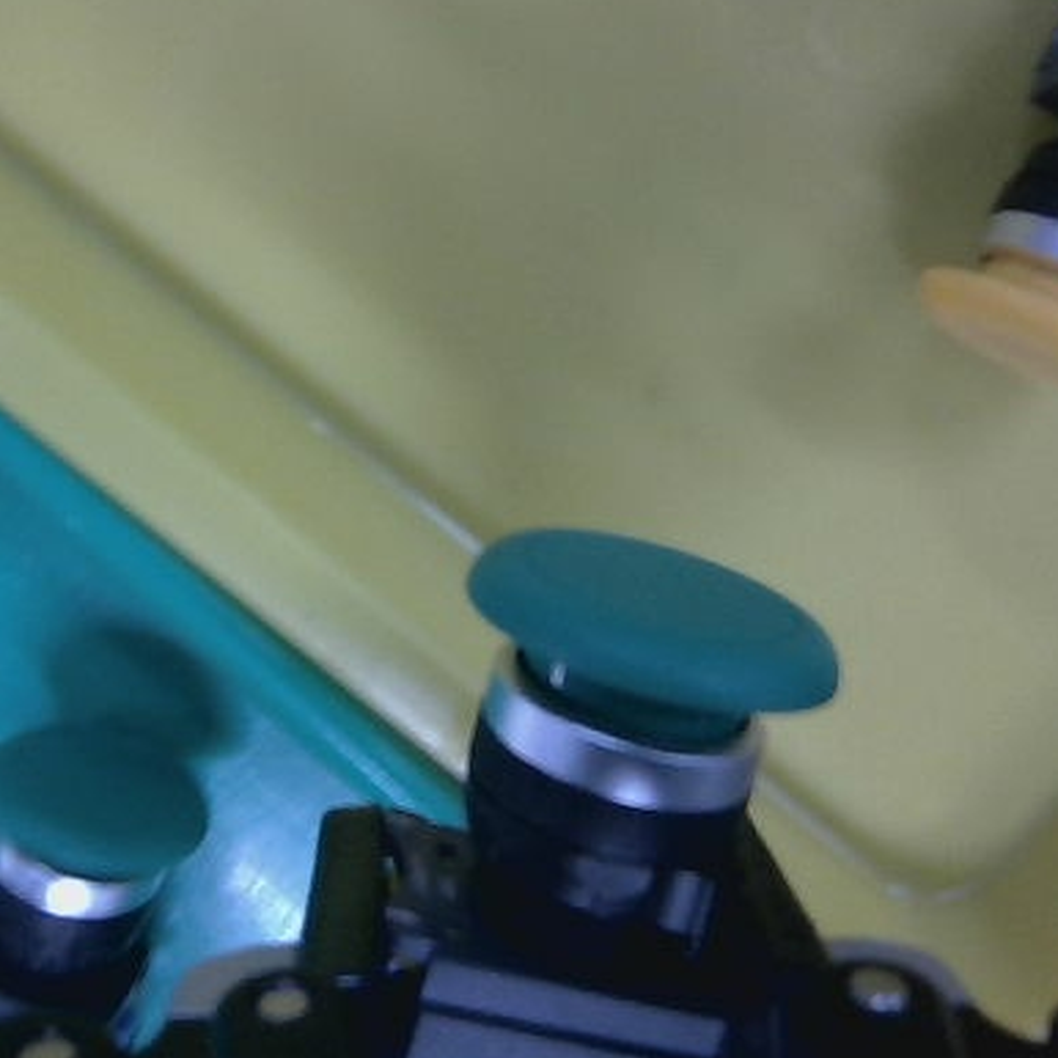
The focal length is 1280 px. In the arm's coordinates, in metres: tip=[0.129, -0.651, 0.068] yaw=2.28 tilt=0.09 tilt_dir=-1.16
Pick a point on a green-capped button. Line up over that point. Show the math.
Green-capped button: pixel (652, 641)
Spot straight below the gripper: (537, 887)
Error right in the image ≈ 0.013 m
Error up in the image ≈ 0.036 m
Image right, in the arm's axes = (cos(yaw), sin(yaw)) = (cos(2.28), sin(2.28)) = (-0.651, 0.759)
Image up, in the arm's axes = (-sin(yaw), cos(yaw)) = (-0.759, -0.651)
Move = error right × image right + error up × image up = 0.013 × (-0.651, 0.759) + 0.036 × (-0.759, -0.651) = (-0.036, -0.014) m
New position = tip + move = (0.129, -0.651) + (-0.036, -0.014) = (0.093, -0.665) m
Length of the move = √((-0.036)² + (-0.014)²) = 0.039 m
Lined up already (within 0.02 m)? 0.039 ≥ 0.02, so no
